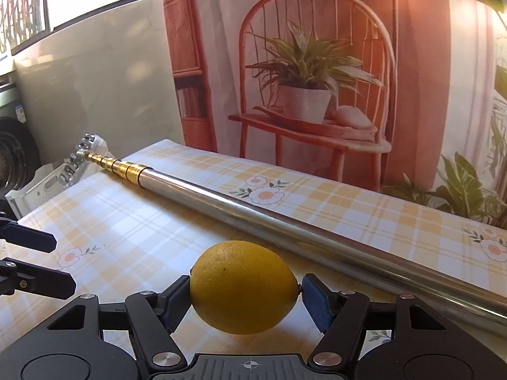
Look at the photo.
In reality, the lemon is 2.0 inches wide.
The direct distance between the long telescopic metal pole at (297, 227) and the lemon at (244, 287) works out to 4.3 inches.
